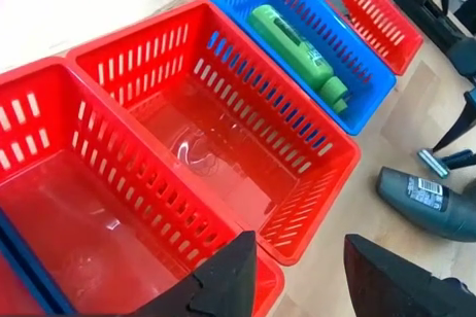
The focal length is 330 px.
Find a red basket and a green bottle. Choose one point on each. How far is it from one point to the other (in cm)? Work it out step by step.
Red basket: at (218, 106), depth: about 26.2 cm
Green bottle: at (282, 37), depth: about 26.2 cm
Difference in the image plane: about 7.4 cm
Depth difference = 26.2 - 26.2 = 0.0 cm
Distance = sqrt(difference in the image plane^2 + depth difference^2) = sqrt(7.4^2 + 0.0^2) = 7.4 cm
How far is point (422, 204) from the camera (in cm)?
30.0
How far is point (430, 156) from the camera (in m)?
0.371
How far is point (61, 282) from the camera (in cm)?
16.6
